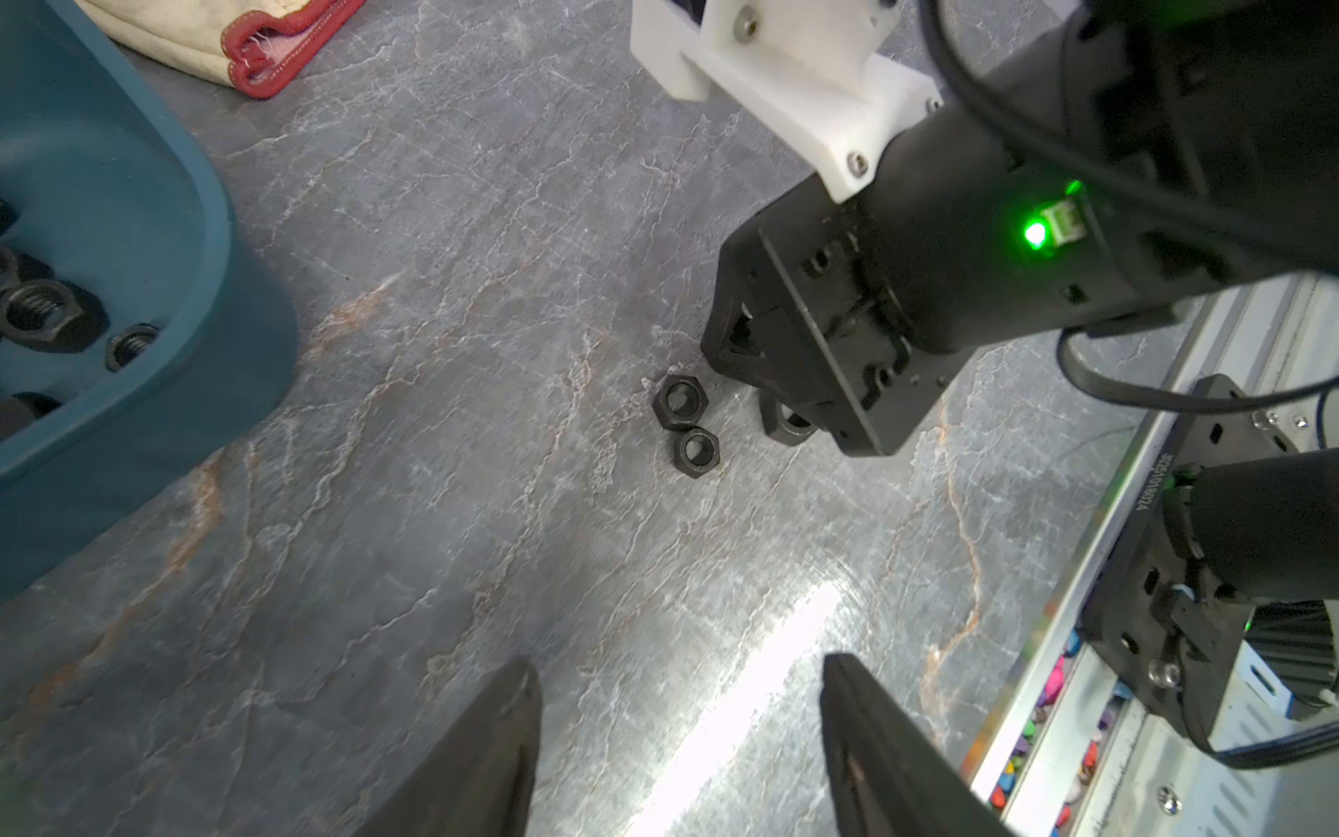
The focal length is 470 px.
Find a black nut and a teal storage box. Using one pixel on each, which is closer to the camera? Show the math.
Black nut: pixel (681, 399), depth ≈ 20.7 cm
Teal storage box: pixel (146, 239), depth ≈ 17.7 cm
Comparison: 17.7 < 20.7
Closer: teal storage box
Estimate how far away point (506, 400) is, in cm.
19.4
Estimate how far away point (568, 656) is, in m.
0.174
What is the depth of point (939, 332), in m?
0.108
